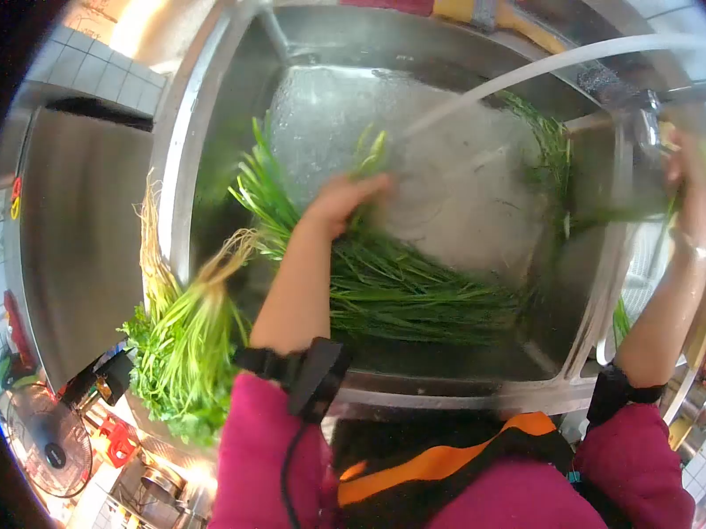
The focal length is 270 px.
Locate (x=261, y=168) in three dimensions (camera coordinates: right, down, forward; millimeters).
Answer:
(-133, -137, 355)

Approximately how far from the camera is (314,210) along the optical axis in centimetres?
30.9

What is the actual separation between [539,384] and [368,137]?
1.426 ft

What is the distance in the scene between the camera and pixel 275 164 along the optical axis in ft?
1.161

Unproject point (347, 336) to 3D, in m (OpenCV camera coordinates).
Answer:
(-0.009, 0.101, 0.372)

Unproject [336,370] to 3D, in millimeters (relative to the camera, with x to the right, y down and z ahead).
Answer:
(-15, 84, 205)

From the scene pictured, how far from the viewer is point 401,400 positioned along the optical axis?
0.945 feet

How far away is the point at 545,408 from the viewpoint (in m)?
0.286

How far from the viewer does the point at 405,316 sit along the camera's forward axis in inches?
14.18

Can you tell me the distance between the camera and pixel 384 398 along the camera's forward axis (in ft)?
0.949

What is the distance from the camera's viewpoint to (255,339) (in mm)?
238

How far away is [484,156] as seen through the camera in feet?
1.197

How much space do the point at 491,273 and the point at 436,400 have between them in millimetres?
207

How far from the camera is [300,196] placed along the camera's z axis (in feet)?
1.172

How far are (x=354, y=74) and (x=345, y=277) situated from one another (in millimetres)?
297
